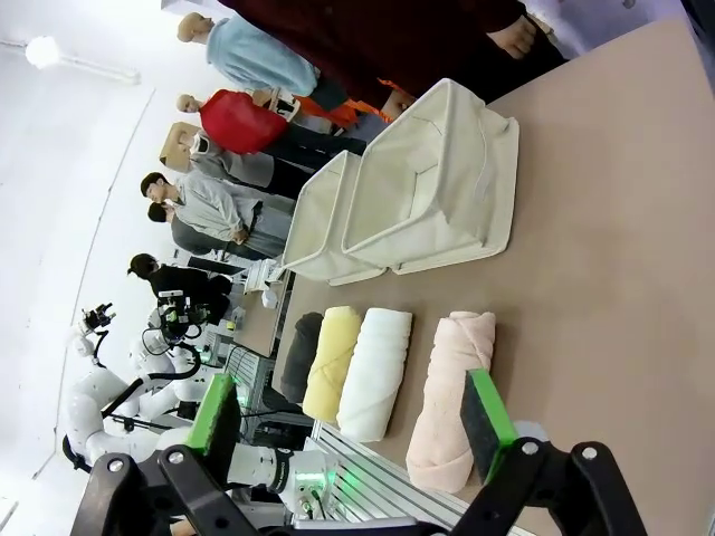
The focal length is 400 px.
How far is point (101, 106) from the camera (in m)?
4.61
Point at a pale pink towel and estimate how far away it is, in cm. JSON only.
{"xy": [440, 460], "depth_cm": 41.2}
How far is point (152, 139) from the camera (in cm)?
501.6
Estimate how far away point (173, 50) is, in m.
4.29
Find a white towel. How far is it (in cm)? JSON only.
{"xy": [373, 380], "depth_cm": 59.8}
